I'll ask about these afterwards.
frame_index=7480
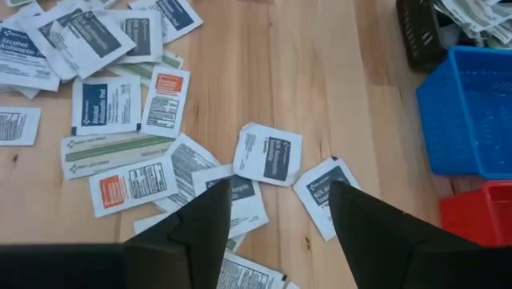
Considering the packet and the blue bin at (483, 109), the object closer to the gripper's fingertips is the packet.
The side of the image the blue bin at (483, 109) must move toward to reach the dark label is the left.
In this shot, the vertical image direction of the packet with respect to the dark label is up.
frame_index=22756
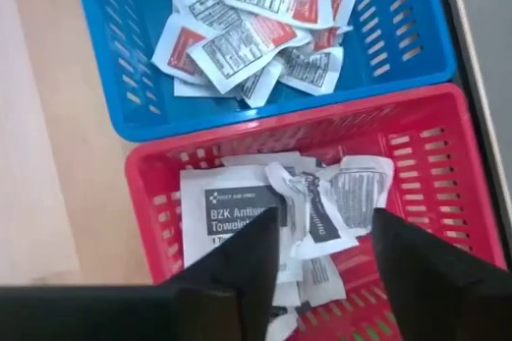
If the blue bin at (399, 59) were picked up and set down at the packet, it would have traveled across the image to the left.
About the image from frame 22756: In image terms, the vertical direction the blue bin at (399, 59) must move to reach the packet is up.
